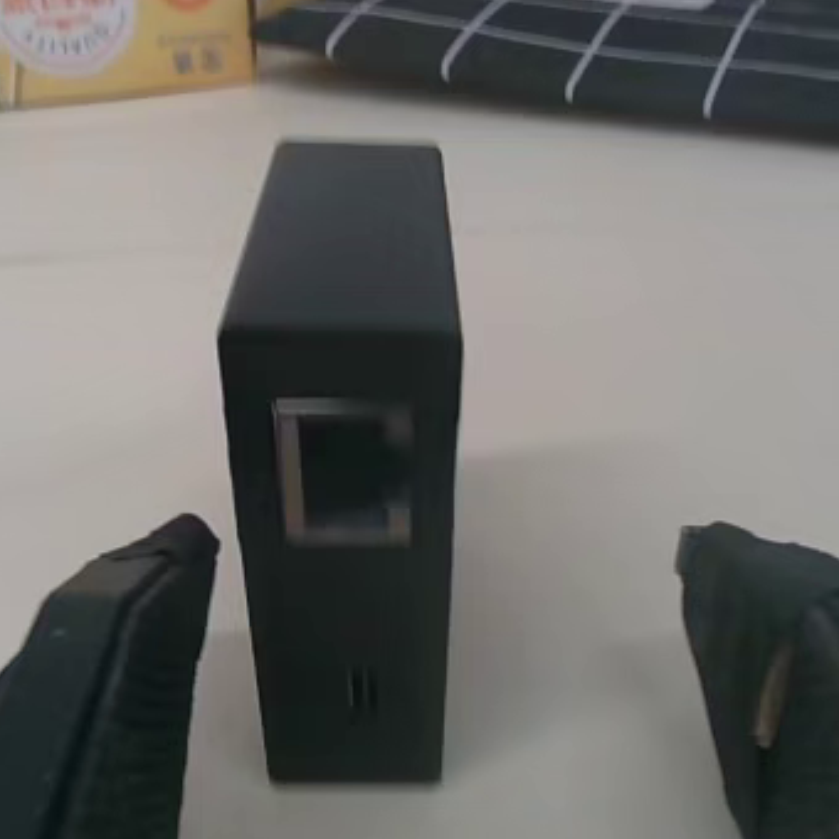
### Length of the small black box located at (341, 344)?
Around 72 mm, longest side.

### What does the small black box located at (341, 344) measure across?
About 18 mm across.

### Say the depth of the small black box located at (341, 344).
Approximately 76 mm.

